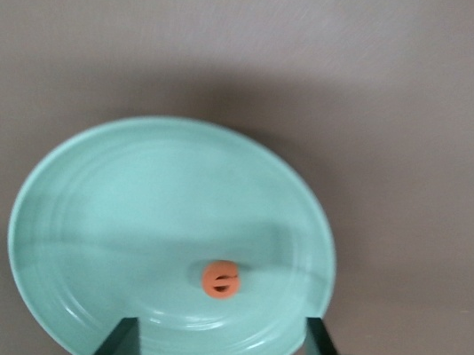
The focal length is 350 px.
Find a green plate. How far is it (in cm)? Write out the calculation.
Position in the image: (90, 223)
Opposite edges: (9, 254), (335, 254)
Apparent span = 335 - 9 = 326 px
Physical span ≈ 19.1 cm
Distance = focal length · physical span / apparent span = 350 · 19.1 / 326 = 20.5 cm
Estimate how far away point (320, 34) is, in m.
0.18
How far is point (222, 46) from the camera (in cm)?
17.9
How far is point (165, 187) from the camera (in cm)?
20.6
